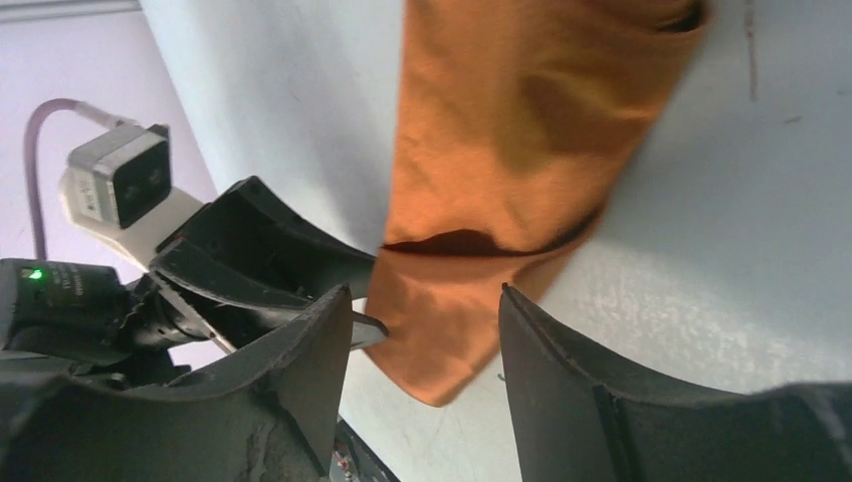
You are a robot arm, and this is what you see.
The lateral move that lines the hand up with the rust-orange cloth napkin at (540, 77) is three centimetres to the right.
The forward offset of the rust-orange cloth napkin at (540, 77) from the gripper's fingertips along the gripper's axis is three centimetres.
